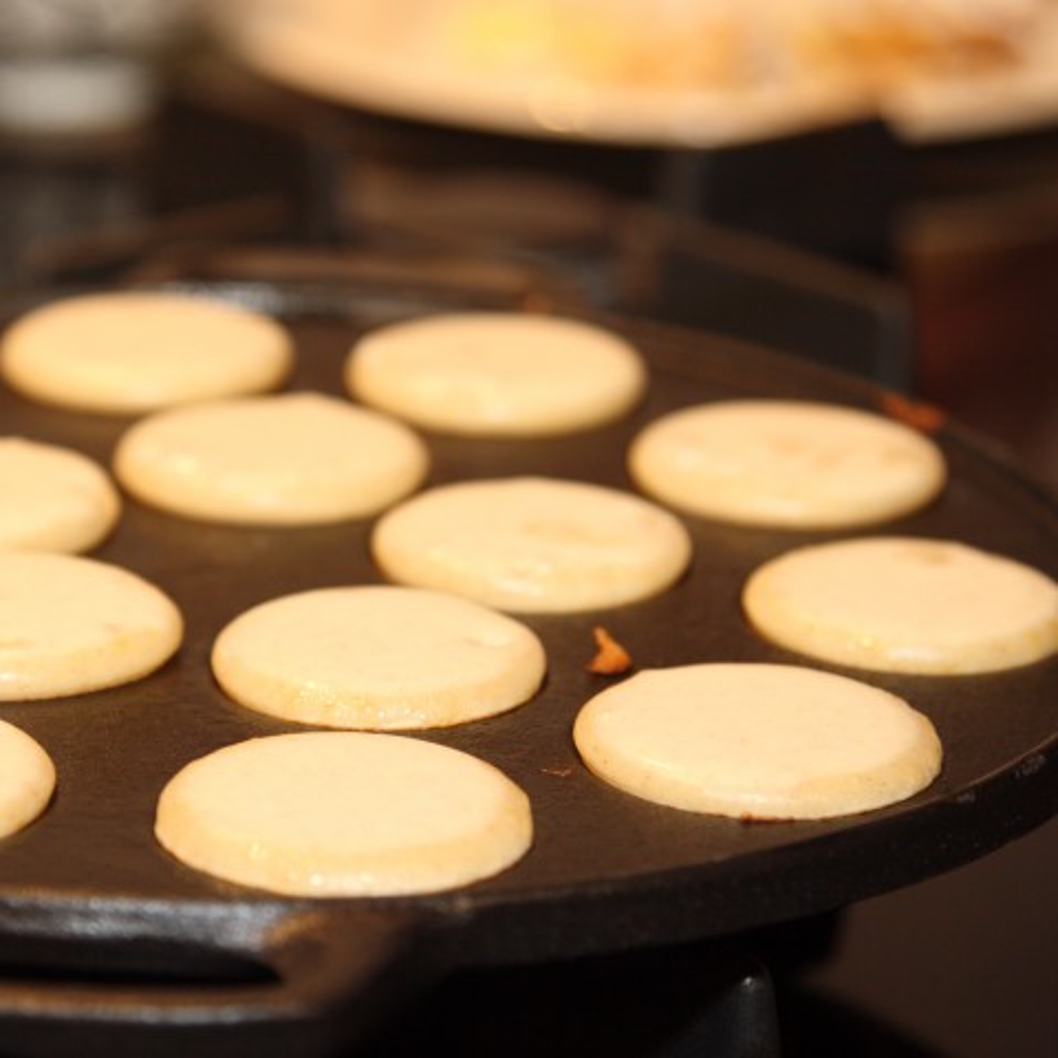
**Question:** Please, the length of the pale pancake batter round near 344,816 in centimeters? Round it.
**Answer:** 7

**Question:** how far between the handle hole near 34,957 and the griddle handle near 60,1003
Give it in centimeters. Round it.
**Answer:** 4

**Question:** I want to know how far the pale pancake batter round near 344,816 is from the camera. Give it in centimeters. Round it.
**Answer:** 60

**Question:** How far away from the viewer does the griddle handle near 60,1003 sit in centimeters? Round it.
**Answer:** 53

